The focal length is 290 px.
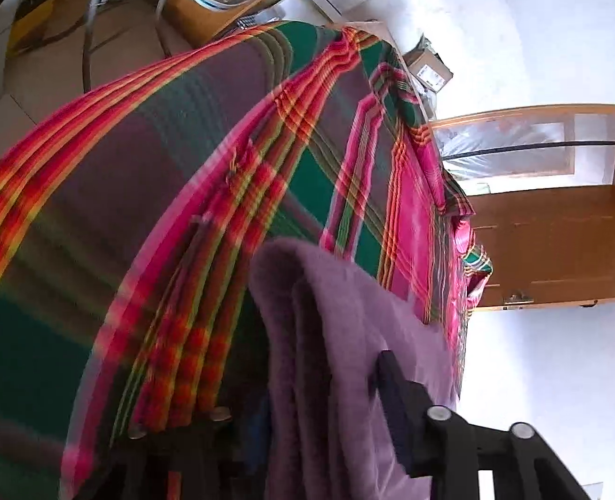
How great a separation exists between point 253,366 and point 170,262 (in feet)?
0.181

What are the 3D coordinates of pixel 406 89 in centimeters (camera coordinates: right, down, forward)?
(11.6, -20.2, 30.1)

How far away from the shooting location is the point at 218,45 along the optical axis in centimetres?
10.1

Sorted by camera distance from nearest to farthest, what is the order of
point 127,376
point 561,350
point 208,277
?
point 127,376 → point 208,277 → point 561,350

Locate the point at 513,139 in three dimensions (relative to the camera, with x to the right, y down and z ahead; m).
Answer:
(1.384, -0.814, 1.510)

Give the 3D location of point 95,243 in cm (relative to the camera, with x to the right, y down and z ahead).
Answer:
(-6.3, -0.4, 6.9)

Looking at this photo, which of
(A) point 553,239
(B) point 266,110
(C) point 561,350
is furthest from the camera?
(A) point 553,239

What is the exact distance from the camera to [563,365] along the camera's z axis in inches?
41.92

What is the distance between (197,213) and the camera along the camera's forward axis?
0.331 feet

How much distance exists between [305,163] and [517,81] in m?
1.585

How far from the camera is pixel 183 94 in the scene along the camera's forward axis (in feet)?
0.295

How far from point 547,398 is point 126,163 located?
1885 millimetres

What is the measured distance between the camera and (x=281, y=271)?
0.115 metres

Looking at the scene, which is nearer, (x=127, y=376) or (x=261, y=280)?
(x=127, y=376)

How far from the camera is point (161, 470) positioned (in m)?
0.054

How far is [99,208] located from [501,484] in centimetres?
13.7

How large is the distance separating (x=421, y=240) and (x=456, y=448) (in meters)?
0.317

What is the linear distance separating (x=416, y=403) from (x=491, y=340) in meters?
1.850

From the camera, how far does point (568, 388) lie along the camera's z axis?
97.4cm

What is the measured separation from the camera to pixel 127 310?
76 mm

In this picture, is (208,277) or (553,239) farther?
(553,239)

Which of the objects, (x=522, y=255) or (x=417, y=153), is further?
(x=522, y=255)

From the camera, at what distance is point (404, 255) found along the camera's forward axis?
0.280 m
